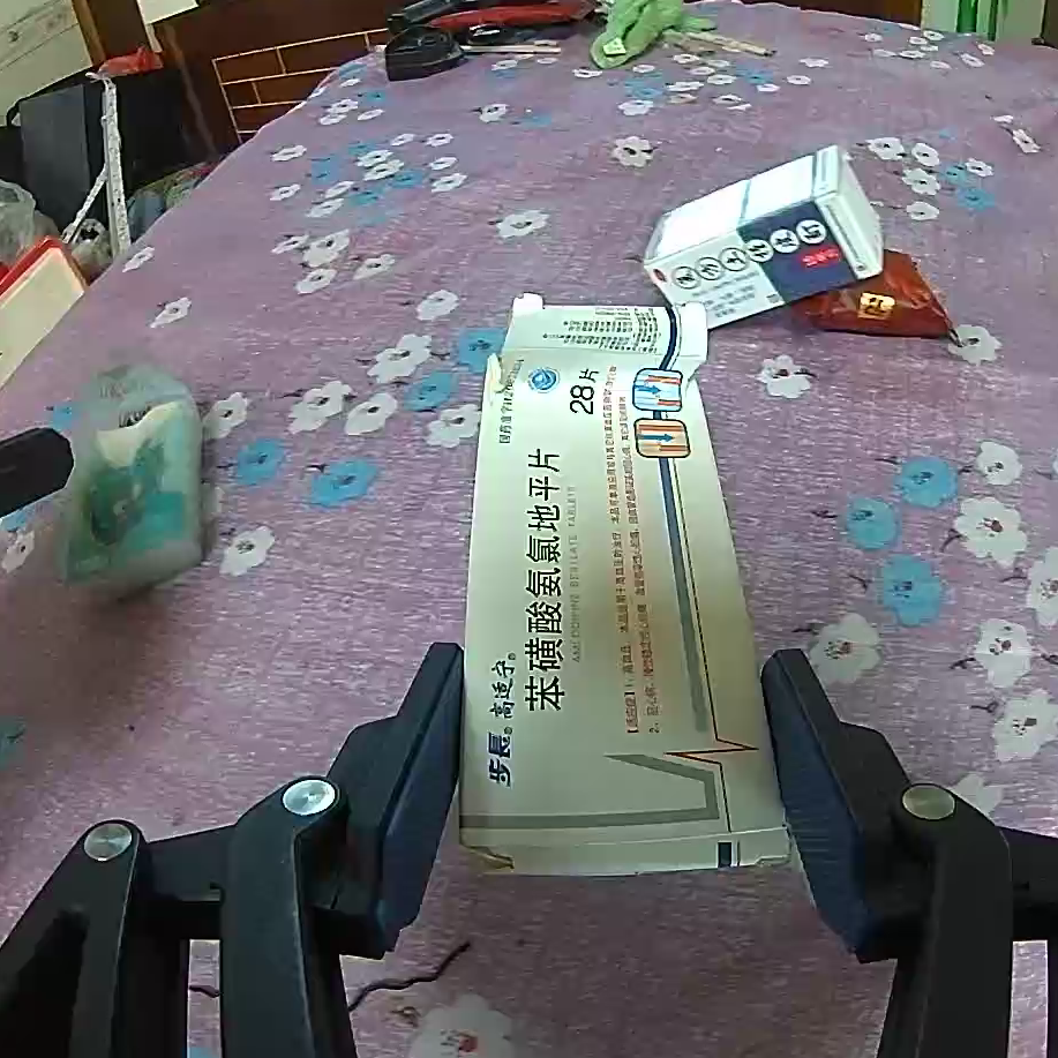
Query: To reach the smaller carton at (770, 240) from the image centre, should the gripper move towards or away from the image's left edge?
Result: away from
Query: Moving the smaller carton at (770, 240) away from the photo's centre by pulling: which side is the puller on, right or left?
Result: right
